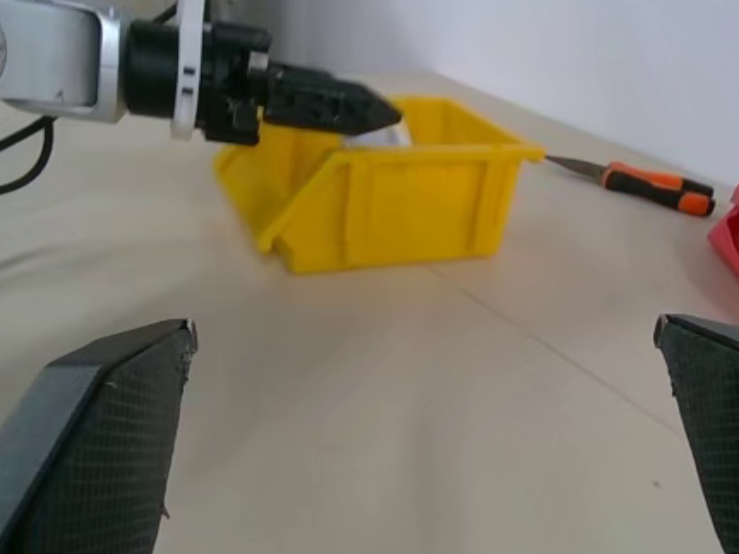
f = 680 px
What's the z-distance of the point at (402, 309) from the camera? Give it in inches. 15.2 inches.
Depth to the bin seen at (386, 204), please. Give it in inches. The camera is 15.6 inches from the bin seen at (386, 204).
the depth at the point at (38, 48)? Give it in inches. About 12.0 inches.
Camera-to-point at (422, 465) range? Give it in inches. I'd estimate 10.8 inches.
does the camera sit more than 8 inches from the point at (559, 349) Yes.
